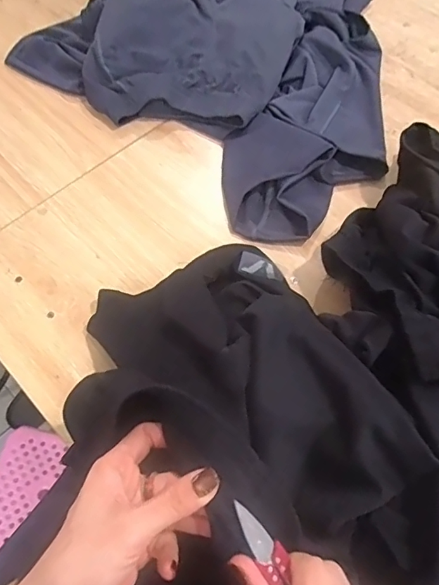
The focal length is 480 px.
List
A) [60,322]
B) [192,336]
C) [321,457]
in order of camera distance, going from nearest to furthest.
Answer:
[321,457] < [192,336] < [60,322]

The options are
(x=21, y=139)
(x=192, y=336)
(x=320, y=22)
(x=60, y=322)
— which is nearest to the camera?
(x=192, y=336)

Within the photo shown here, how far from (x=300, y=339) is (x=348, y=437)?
100mm

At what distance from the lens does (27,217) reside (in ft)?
2.00

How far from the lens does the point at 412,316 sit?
1.390 feet

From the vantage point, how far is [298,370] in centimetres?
44.4

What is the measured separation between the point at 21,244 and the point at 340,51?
1.774ft

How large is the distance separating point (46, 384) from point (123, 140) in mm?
366

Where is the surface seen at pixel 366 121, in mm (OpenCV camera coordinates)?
(210, -245, 675)

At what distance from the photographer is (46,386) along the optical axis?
0.50m

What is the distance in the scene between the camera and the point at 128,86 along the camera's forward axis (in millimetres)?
681

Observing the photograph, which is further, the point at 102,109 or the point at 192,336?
the point at 102,109

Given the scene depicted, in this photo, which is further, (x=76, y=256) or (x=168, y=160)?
(x=168, y=160)

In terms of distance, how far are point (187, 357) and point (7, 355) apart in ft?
0.70

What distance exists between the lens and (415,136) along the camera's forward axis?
58.5 cm

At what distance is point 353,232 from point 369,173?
0.522 feet

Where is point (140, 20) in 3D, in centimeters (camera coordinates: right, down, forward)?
(-11.4, -39.4, 66.9)

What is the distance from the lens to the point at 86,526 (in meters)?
0.27

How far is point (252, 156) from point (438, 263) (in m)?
0.29

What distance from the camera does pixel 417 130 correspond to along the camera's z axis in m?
0.59

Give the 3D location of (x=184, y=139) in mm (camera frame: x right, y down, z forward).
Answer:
(-51, -222, 677)

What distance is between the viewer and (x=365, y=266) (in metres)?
0.51

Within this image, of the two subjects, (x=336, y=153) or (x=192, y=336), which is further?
(x=336, y=153)
